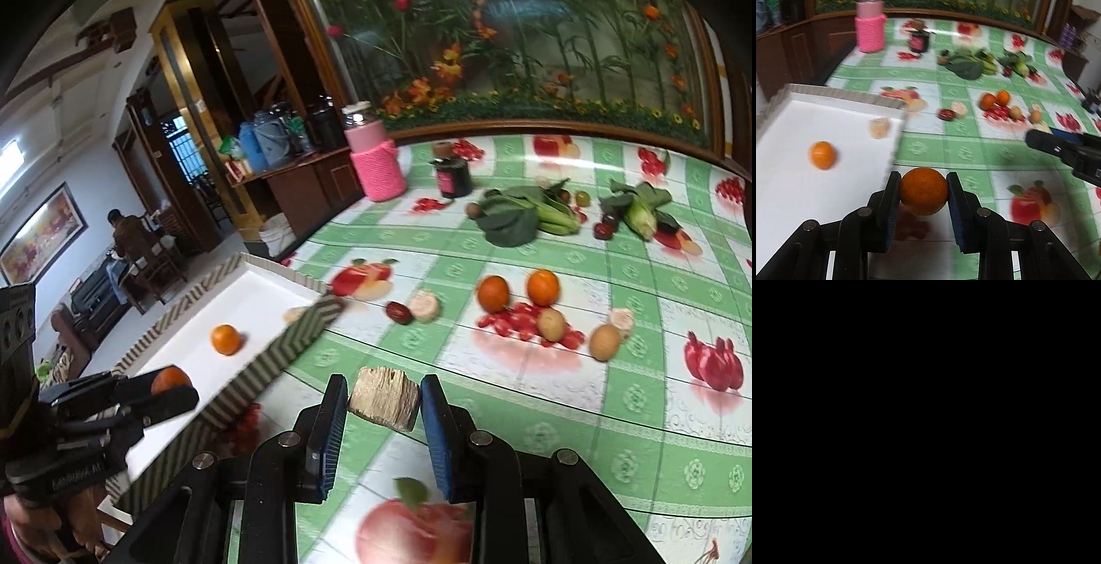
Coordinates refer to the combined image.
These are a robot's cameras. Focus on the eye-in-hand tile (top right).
Depth of the white tray at (774, 193) from the viewer?
approx. 16.4 centimetres
Is the distance from the camera to the spot at pixel (825, 180) smaller than the distance from the camera to the pale fruit chunk at (879, 127)? Answer yes or no.
yes
which is deeper the spot at pixel (900, 273) or the spot at pixel (945, 92)
the spot at pixel (945, 92)
